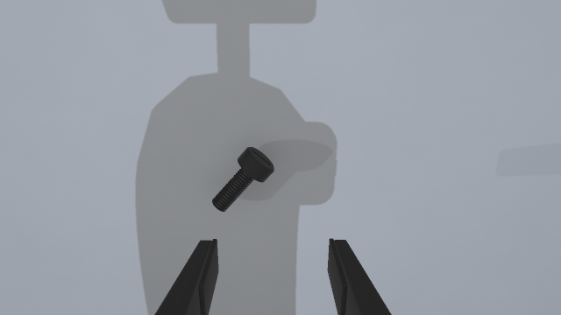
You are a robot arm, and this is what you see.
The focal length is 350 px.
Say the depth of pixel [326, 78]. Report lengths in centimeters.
About 18.1 cm

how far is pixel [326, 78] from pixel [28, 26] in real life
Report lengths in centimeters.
About 14.9 cm

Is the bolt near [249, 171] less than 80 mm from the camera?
No

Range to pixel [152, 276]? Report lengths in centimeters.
About 22.1 cm

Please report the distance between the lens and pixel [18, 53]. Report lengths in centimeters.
About 17.6 cm

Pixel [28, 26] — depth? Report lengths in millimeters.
About 172 mm

